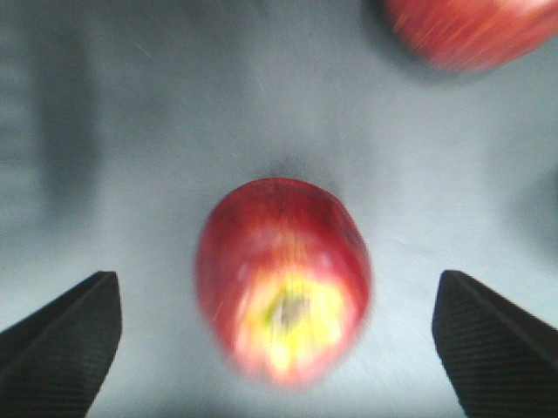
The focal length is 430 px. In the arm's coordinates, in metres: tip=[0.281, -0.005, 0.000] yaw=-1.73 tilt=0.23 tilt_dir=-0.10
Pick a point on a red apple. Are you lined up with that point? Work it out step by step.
Red apple: pixel (462, 35)
Spot straight below the gripper: (278, 277)
Error right in the image ≈ 0.068 m
Error up in the image ≈ 0.086 m
Image right, in the arm's axes = (cos(yaw), sin(yaw)) = (cos(-1.73), sin(-1.73)) = (-0.159, -0.987)
Image up, in the arm's axes = (-sin(yaw), cos(yaw)) = (0.987, -0.159)
Move = error right × image right + error up × image up = 0.068 × (-0.159, -0.987) + 0.086 × (0.987, -0.159) = (0.074, -0.081) m
Target = tip + move = (0.281, -0.005) + (0.074, -0.081) = (0.355, -0.086) m
Distance to move = √(0.074² + (-0.081)²) = 0.110 m
Lined up (within 0.02 m)? 0.110 ≥ 0.02, so no
